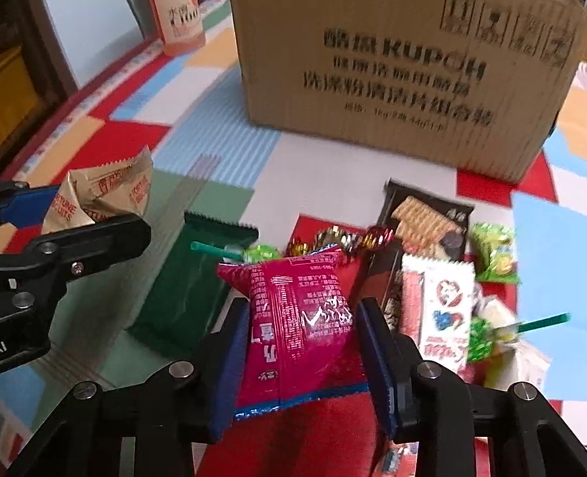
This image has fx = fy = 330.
Prompt: Tell me if the spot at pixel (x=344, y=401) is beyond 10 in from the camera. Write 1 for yes and 0 for no.
Response: 0

Prompt: In terms of distance from the camera, does the spot at pixel (x=308, y=285) exceed the spot at pixel (x=33, y=121)? Write 1 for yes and 0 for no.
Response: 0

Prompt: what depth is the spot at pixel (x=362, y=204) at
Response: 8.7 in

Prompt: For the log: distance between the spot at pixel (x=77, y=161) and the spot at pixel (x=308, y=285)?
Response: 11.3 in

Prompt: I want to know how far the spot at pixel (x=267, y=205) is from the camera.
Response: 8.9 in

Prompt: Which one is less deep in the scene, the spot at pixel (x=355, y=448) or the spot at pixel (x=77, y=161)?
Response: the spot at pixel (x=355, y=448)

